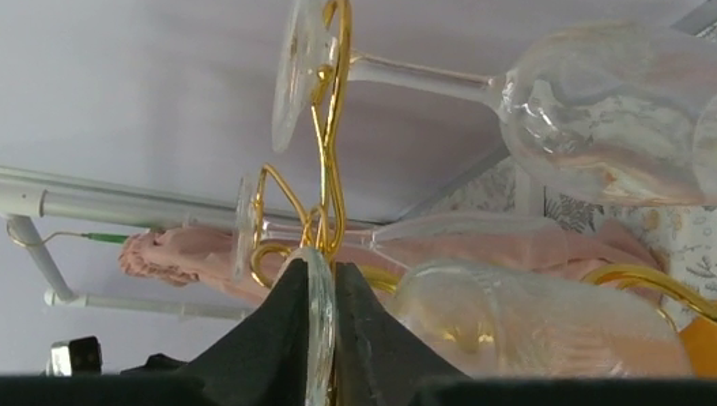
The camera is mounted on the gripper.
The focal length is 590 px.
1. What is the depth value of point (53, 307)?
37.2 in
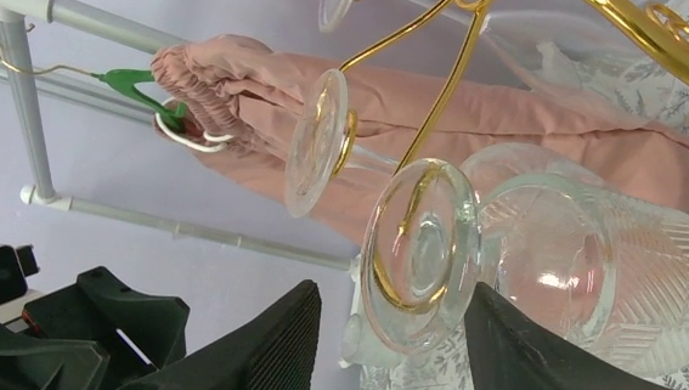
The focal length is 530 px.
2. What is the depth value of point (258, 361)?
3.5 in
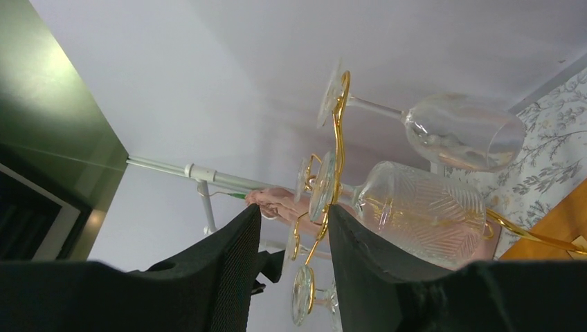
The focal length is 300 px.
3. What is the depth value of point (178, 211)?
42.8 in
